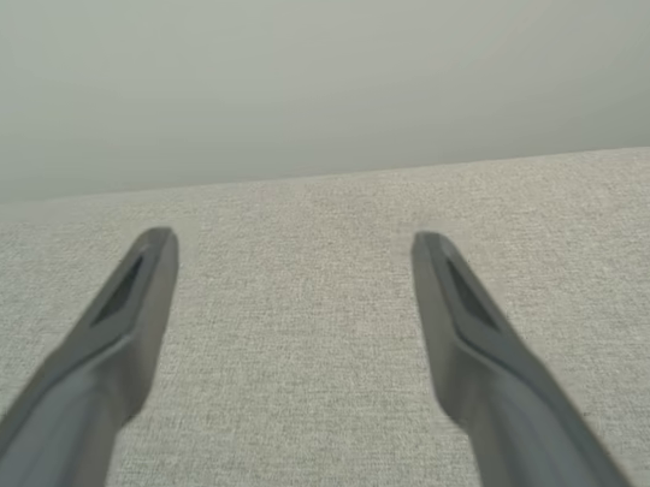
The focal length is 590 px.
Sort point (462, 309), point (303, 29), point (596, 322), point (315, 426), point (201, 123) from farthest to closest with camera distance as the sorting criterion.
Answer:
point (201, 123) → point (303, 29) → point (596, 322) → point (315, 426) → point (462, 309)

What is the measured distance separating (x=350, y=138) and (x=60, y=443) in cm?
61.9

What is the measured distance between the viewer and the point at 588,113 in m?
0.613

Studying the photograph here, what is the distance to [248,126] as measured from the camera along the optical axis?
67.6cm

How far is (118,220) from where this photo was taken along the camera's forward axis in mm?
441

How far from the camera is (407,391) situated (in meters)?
0.271

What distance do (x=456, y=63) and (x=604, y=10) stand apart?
0.458 ft

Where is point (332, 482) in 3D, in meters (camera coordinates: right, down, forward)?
(0.002, 0.093, 0.239)

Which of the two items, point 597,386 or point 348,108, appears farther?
point 348,108

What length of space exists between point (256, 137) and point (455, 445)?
50.1 centimetres

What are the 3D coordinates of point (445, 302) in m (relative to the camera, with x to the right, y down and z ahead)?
(0.018, 0.009, 0.091)

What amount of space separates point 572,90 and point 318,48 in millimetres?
260

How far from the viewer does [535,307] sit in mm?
306

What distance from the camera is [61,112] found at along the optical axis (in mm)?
704

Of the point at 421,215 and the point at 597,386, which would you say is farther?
the point at 421,215

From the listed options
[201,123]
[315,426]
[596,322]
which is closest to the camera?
[315,426]

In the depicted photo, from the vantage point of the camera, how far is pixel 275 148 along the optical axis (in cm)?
69.0

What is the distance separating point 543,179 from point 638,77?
0.826 feet

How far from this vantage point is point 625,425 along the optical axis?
9.75 inches

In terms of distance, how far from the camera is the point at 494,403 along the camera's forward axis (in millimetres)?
78

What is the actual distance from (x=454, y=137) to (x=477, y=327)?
59.1 centimetres

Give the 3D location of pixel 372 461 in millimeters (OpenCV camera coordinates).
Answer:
(18, 87, 246)

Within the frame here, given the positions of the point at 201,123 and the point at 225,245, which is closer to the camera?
the point at 225,245
